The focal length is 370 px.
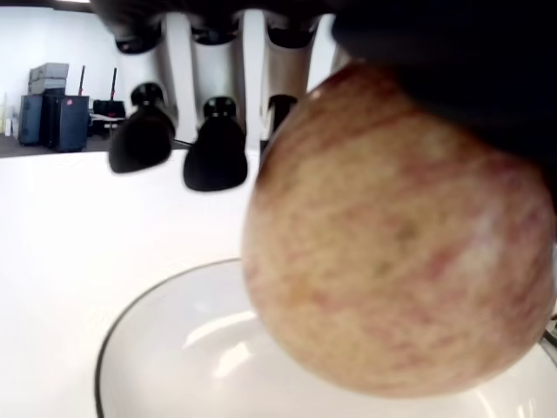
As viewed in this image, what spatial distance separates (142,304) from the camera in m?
0.133

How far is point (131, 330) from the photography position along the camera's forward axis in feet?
0.399

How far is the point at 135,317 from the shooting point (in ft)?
0.415

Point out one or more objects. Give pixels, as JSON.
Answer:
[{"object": "apple", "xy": [395, 235]}]
